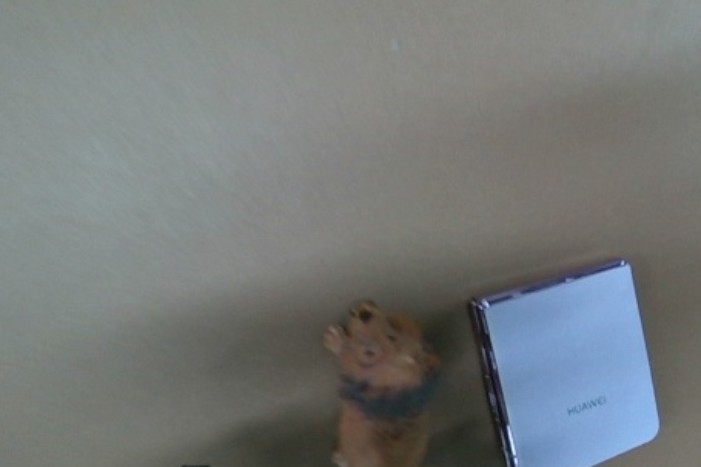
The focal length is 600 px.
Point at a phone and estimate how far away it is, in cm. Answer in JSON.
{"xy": [561, 341], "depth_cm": 25.9}
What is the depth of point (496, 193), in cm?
25.8
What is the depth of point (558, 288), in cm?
25.7
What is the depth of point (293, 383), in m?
0.239
